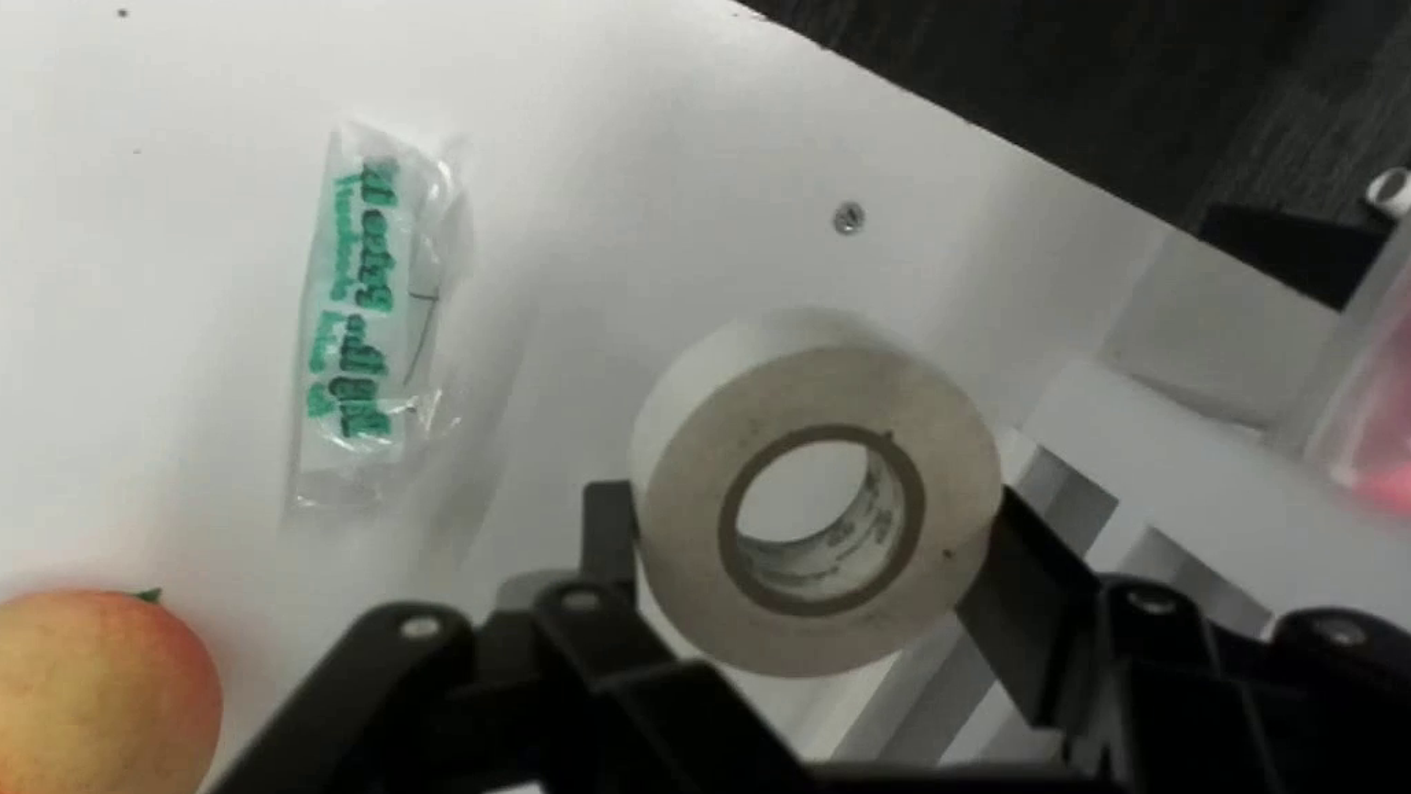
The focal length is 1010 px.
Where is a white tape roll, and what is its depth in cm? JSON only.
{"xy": [674, 414], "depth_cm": 15.5}
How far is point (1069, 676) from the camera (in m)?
0.131
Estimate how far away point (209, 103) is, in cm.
23.9
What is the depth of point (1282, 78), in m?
0.975
